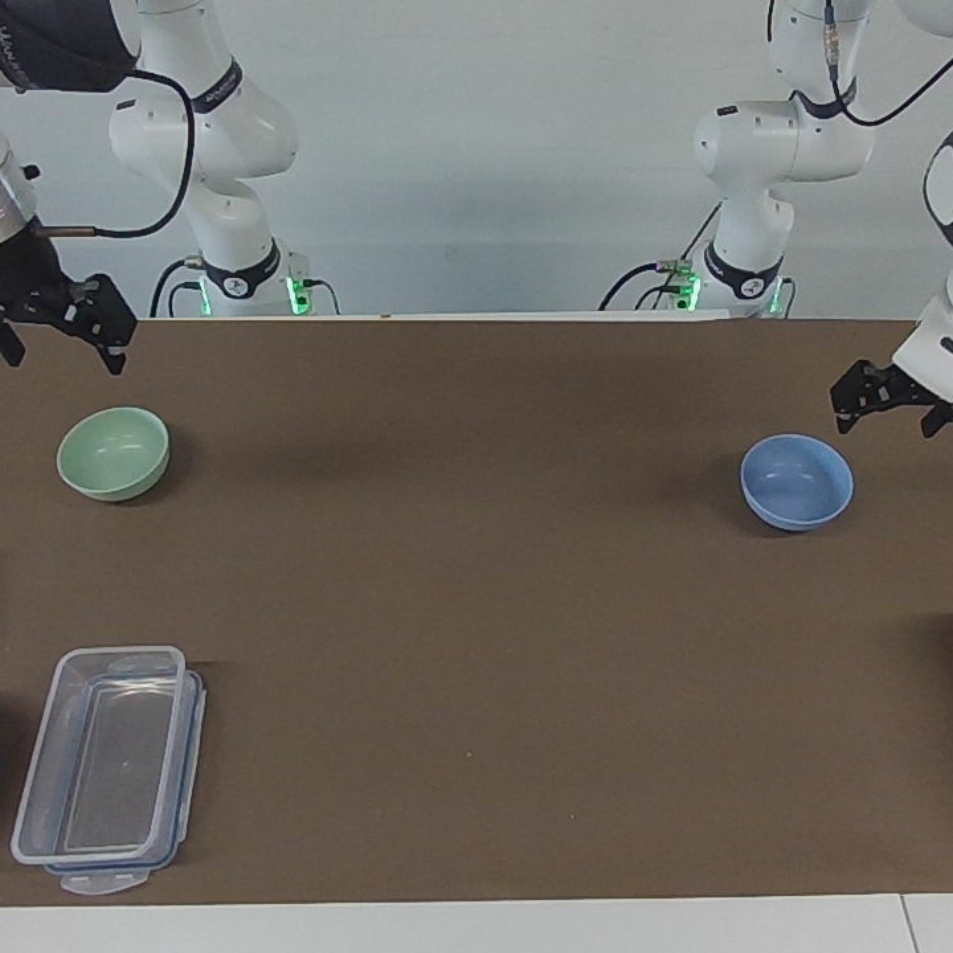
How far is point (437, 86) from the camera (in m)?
1.590
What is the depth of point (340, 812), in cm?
83.2
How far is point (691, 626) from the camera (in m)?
0.960
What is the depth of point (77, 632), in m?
0.941
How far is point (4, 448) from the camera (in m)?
1.086
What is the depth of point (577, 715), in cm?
89.4
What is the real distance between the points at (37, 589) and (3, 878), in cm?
31.9
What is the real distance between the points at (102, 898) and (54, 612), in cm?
33.0
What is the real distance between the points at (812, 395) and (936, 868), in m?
0.621
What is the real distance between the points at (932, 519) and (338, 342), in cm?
85.6
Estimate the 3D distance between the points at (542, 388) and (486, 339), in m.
0.125
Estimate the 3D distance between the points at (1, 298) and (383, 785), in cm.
57.3
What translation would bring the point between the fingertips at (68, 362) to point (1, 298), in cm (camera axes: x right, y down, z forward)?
1.5, -3.0, -12.2
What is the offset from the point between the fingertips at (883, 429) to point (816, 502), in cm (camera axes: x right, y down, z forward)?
-0.6, 8.4, 17.0
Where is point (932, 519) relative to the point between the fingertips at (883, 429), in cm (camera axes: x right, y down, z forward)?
14.6, 10.6, 17.3
